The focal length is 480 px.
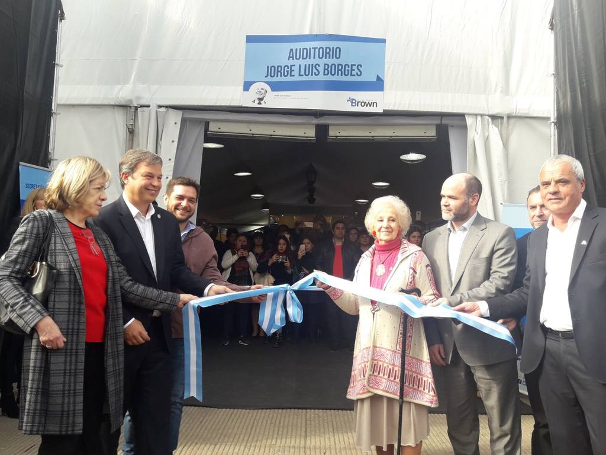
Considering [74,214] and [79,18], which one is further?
[79,18]

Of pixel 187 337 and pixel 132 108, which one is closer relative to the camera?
pixel 187 337

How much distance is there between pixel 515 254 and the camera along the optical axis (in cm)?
295

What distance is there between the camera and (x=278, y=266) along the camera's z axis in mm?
7738

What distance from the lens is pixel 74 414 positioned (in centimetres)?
206

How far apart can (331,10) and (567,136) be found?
2797 mm

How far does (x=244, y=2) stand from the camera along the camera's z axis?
535cm

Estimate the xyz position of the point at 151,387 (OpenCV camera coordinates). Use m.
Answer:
(-0.80, 0.85, 2.53)

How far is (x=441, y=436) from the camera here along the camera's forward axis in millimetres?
4004

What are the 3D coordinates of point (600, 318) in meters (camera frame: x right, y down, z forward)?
(1.46, 0.45, 2.33)

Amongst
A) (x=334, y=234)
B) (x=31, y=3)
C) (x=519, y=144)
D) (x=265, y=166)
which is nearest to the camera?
(x=31, y=3)

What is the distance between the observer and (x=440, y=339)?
3.11 m

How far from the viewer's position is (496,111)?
5.21 m

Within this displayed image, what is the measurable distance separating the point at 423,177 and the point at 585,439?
7.77m

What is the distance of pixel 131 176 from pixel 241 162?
6591mm

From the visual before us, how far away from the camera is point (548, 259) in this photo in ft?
8.56

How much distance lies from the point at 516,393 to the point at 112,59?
5.15 meters

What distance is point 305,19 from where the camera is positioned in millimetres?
5320

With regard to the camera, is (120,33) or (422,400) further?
(120,33)

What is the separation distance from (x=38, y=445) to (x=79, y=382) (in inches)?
85.5

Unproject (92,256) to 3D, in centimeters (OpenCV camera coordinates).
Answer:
(-99, 14, 223)

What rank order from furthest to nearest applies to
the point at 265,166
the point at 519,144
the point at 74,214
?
the point at 265,166, the point at 519,144, the point at 74,214

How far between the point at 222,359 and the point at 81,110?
360 cm
